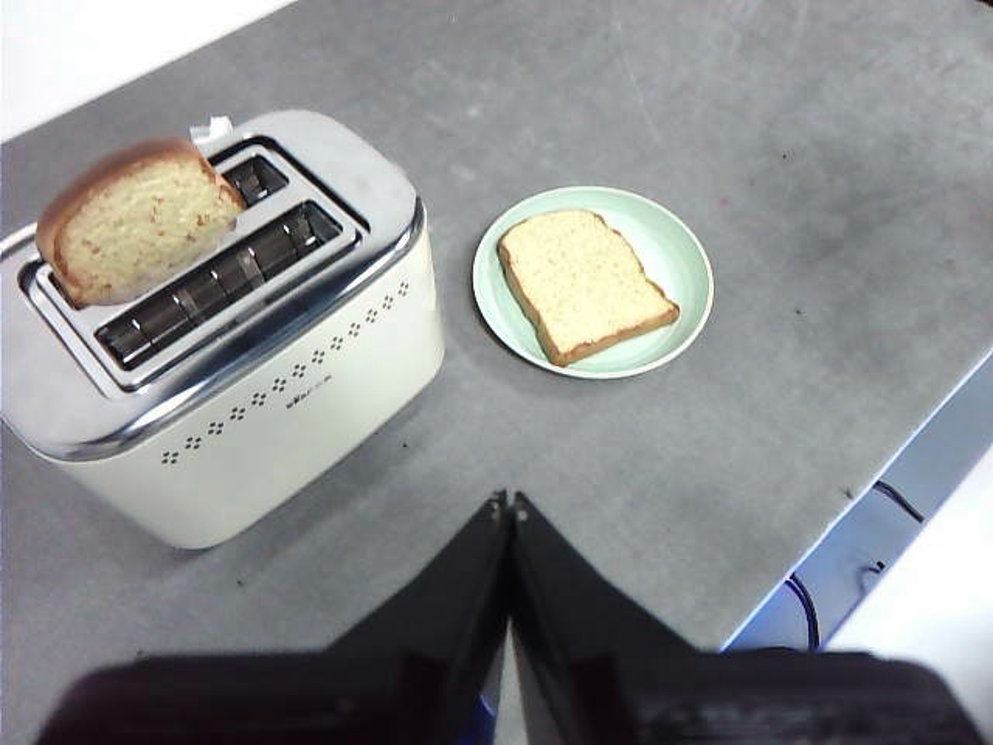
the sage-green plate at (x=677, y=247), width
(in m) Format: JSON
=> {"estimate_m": 0.207}
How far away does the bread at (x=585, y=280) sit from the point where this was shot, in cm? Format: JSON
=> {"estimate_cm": 59.5}
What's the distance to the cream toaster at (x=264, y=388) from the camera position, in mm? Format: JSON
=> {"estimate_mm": 394}
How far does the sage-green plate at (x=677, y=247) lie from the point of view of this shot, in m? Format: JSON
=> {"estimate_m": 0.637}
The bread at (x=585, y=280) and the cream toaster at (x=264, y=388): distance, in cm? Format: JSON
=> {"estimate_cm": 29.8}
